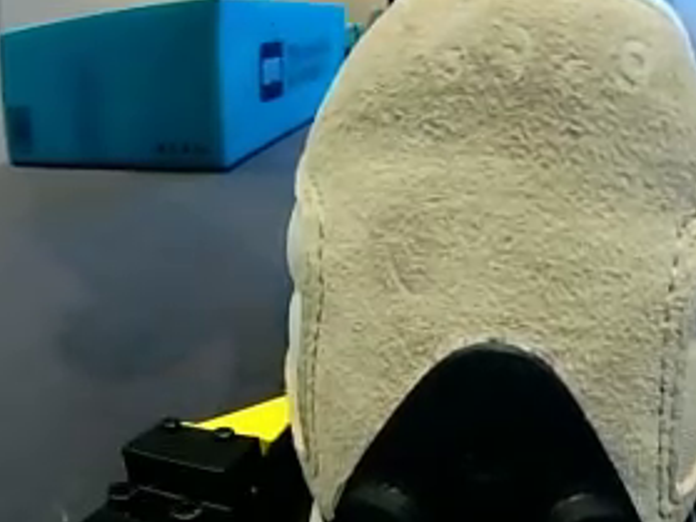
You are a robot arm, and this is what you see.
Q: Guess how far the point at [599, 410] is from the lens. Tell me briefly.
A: Close to 6.7 centimetres.
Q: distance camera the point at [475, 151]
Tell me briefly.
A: Roughly 7.2 centimetres.
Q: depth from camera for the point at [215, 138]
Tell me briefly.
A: 41.8 centimetres or so.
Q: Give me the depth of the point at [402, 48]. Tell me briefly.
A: Close to 7.6 centimetres.
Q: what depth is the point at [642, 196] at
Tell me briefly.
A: Around 6.6 centimetres.
